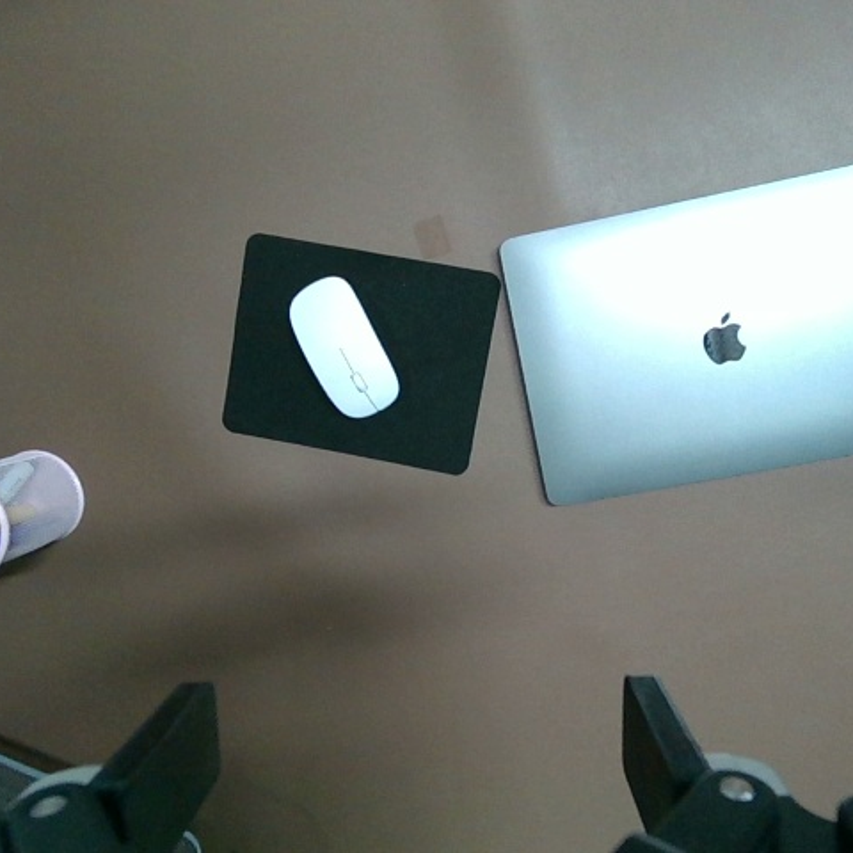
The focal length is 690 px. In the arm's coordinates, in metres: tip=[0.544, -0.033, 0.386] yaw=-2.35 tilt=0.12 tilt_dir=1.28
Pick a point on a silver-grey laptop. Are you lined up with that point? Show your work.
Silver-grey laptop: pixel (743, 329)
Spot straight below the gripper: (506, 441)
Gap right in the image ≈ 0.179 m
Gap up in the image ≈ 0.087 m
Image right, in the arm's axes = (cos(yaw), sin(yaw)) = (cos(-2.35), sin(-2.35)) = (-0.703, -0.711)
Image up, in the arm's axes = (-sin(yaw), cos(yaw)) = (0.711, -0.703)
Move = gap right · image right + gap up · image up = 0.179 · (-0.703, -0.711) + 0.087 · (0.711, -0.703) = (-0.064, -0.188) m
Goal = tip + move = (0.544, -0.033) + (-0.064, -0.188) = (0.480, -0.221) m
Length of the move = √((-0.064)² + (-0.188)²) = 0.199 m
Lined up (within 0.02 m)? 0.199 ≥ 0.02, so no
